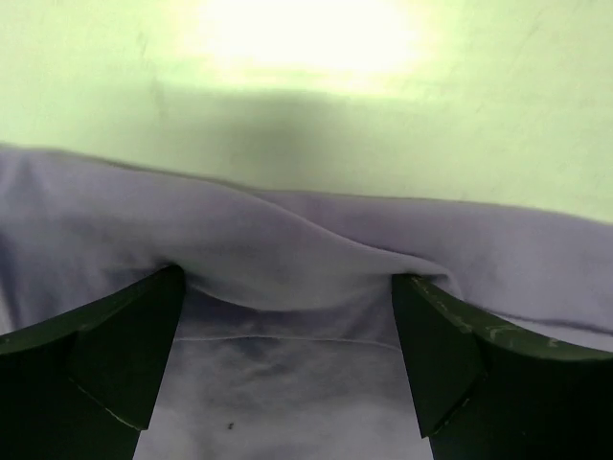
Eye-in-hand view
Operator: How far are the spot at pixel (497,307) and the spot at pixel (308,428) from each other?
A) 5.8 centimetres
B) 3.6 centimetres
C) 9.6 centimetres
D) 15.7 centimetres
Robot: C
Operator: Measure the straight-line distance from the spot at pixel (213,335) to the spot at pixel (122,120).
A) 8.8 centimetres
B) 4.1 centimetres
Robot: A
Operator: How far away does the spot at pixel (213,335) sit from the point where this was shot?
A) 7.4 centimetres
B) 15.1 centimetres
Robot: B
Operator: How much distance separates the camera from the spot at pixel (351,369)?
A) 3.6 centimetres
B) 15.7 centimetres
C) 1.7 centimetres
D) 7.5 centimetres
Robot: B
